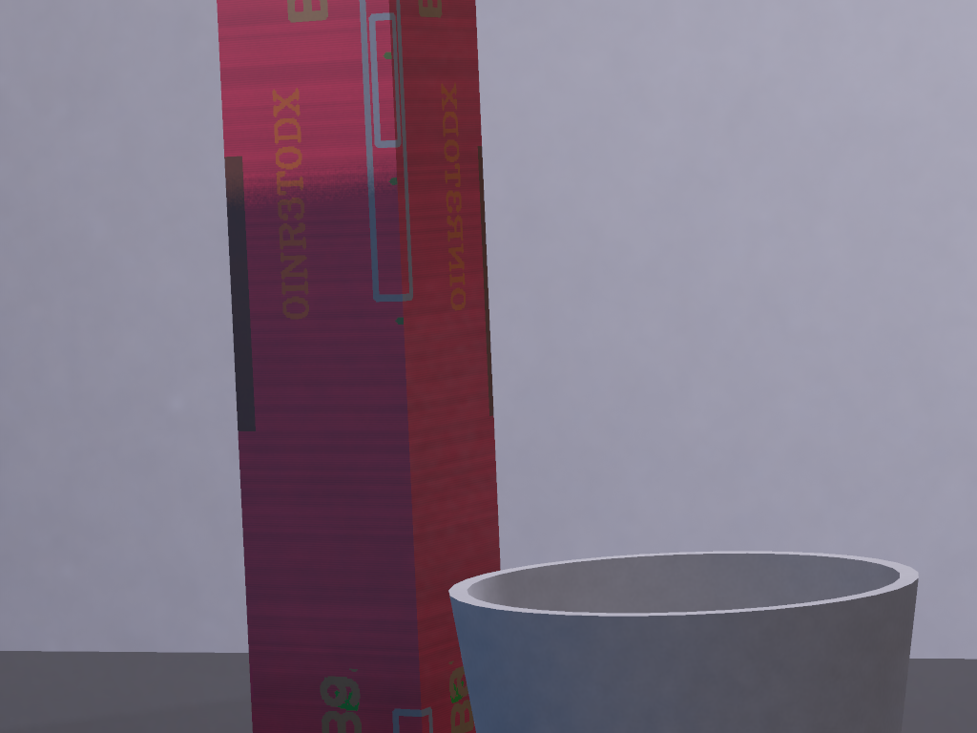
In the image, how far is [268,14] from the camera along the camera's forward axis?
706 mm

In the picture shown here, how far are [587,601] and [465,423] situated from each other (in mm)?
172

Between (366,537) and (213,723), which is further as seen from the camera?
(213,723)

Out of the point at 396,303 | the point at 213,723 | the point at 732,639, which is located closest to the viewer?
the point at 732,639

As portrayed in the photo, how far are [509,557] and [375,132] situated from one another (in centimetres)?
253.3

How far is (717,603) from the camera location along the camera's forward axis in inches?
21.77

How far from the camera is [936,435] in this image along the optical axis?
3024 millimetres

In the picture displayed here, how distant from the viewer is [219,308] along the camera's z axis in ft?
10.925

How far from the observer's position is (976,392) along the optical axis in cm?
300.4

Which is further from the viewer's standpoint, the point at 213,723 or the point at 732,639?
the point at 213,723

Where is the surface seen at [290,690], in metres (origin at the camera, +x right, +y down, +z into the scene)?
(-0.045, 0.073, 0.717)

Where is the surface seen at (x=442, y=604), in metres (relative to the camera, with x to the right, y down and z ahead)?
(-0.010, 0.053, 0.709)

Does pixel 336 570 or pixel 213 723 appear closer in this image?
pixel 336 570

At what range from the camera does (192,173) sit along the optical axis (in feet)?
10.929

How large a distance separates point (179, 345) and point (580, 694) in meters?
2.885

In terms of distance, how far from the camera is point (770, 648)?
0.484 m

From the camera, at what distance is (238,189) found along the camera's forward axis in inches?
28.07

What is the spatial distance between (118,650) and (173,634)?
0.071 metres

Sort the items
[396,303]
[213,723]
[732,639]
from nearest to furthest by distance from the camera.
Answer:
1. [732,639]
2. [396,303]
3. [213,723]

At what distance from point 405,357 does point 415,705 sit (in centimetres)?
7.7

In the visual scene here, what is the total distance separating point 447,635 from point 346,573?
2.7 centimetres

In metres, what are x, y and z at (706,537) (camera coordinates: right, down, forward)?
(0.214, 0.168, 3.127)

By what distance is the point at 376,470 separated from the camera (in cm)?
70.1
